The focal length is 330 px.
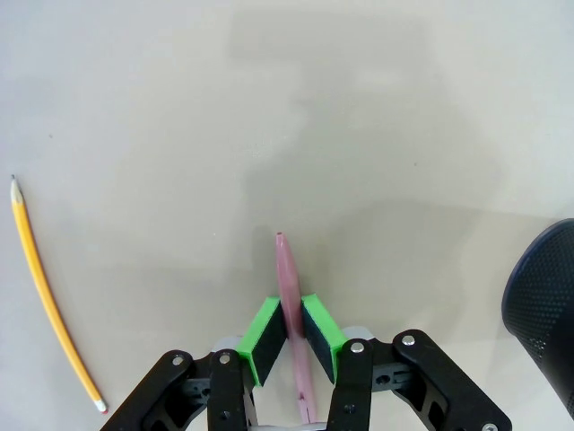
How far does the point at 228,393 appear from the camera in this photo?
8.6 centimetres

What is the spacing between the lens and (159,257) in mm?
147

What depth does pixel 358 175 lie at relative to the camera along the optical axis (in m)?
0.13

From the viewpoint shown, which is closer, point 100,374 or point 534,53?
point 534,53

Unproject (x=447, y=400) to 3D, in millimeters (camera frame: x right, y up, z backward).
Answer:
(46, -51, -77)

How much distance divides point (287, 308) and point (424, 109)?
10.8 centimetres

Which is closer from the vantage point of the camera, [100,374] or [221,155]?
[221,155]

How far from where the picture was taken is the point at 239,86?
0.388 ft

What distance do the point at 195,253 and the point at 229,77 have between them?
7.9 cm

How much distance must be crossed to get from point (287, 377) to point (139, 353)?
0.295 ft

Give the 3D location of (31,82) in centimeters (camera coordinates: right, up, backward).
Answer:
(-12.9, 7.0, -11.5)

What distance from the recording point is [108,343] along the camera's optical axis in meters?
0.17

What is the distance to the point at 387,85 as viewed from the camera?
0.12 metres

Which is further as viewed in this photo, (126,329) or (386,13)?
(126,329)

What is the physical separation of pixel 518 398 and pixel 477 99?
0.23 meters

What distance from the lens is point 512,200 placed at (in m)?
0.13

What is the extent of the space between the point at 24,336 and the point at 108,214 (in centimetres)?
15.1

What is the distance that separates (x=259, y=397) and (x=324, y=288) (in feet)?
0.29

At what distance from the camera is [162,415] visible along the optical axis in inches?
3.31

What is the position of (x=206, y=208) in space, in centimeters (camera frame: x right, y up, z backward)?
(-3.5, 0.6, -13.7)

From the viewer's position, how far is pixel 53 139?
126mm
